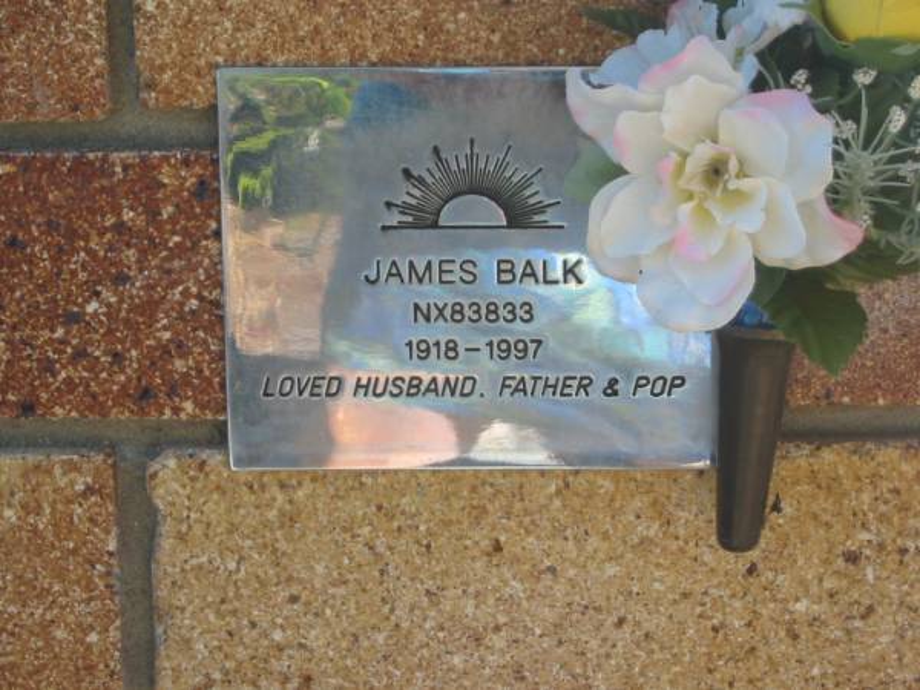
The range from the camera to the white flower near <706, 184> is 40.5 cm.
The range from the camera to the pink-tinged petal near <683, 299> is 41.3 cm.
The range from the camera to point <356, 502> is 52.3 cm.
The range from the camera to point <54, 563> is 52.9 cm.
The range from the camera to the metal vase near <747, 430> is 48.8 cm.
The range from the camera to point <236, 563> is 52.6 cm.
